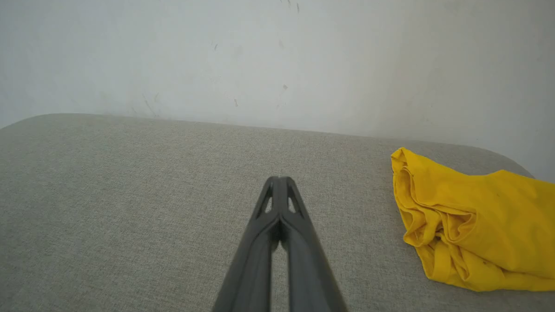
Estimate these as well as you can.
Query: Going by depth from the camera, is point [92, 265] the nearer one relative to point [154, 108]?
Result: yes
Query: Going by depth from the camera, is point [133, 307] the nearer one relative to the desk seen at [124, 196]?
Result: yes
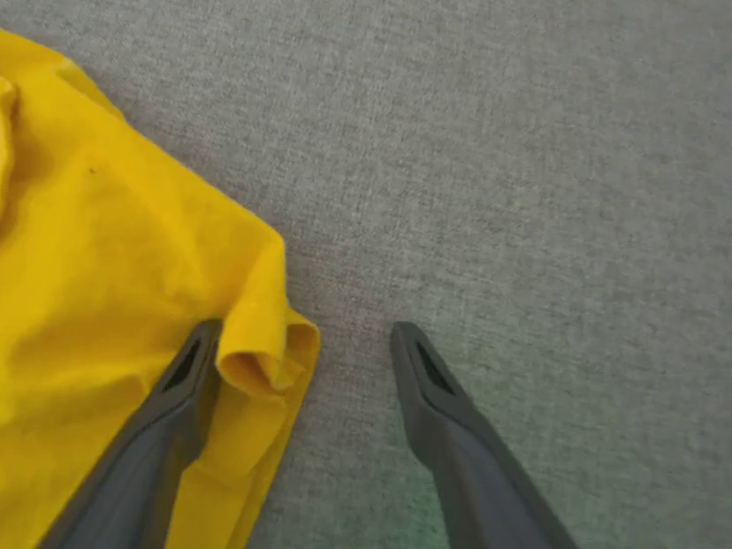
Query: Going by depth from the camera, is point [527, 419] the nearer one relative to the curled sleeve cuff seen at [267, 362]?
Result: no
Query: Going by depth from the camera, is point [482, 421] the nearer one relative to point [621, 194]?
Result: yes
